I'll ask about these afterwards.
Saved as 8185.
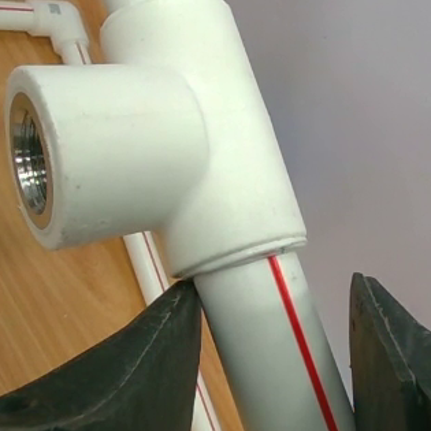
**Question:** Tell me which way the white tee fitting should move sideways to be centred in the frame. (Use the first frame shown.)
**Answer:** Right

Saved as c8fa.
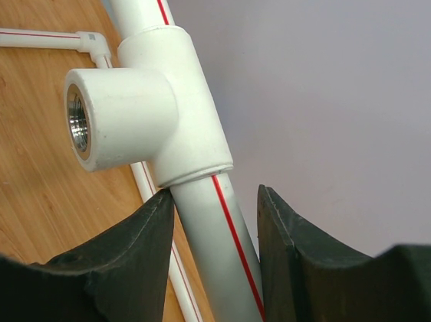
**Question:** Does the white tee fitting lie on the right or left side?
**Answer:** Left

